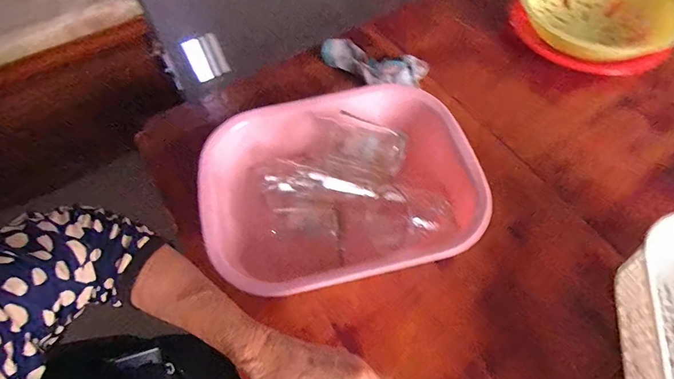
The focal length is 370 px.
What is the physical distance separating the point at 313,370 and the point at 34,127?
47.64 inches

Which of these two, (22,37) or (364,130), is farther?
(22,37)

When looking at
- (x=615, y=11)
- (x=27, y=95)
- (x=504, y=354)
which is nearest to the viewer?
(x=504, y=354)

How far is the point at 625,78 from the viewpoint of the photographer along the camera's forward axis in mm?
615

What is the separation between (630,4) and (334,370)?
0.807m

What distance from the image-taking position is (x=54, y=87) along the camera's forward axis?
3.228 ft

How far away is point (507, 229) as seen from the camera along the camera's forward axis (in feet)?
1.598

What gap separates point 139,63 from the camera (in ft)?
3.550

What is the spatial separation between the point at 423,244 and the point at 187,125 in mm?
477

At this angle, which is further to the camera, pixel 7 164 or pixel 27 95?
pixel 7 164

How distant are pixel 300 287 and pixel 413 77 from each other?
1.352 feet

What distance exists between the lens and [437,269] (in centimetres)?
47.2

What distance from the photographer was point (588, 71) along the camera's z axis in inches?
24.82

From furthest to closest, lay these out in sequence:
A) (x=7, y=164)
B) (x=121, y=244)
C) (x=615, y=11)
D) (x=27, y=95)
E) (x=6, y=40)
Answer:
(x=7, y=164), (x=27, y=95), (x=6, y=40), (x=615, y=11), (x=121, y=244)

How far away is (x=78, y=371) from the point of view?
45.1 centimetres

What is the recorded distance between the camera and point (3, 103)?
3.099ft

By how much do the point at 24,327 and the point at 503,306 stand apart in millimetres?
453

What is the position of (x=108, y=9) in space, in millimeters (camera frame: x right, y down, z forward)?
(-544, -429, 887)

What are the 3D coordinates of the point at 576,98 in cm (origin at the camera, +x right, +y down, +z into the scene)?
(38.9, -14.7, 60.4)

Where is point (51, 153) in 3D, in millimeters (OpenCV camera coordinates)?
(-902, -113, 1177)

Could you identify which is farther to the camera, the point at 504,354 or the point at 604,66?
the point at 604,66

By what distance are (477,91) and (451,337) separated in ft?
1.350

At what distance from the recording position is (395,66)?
602 mm
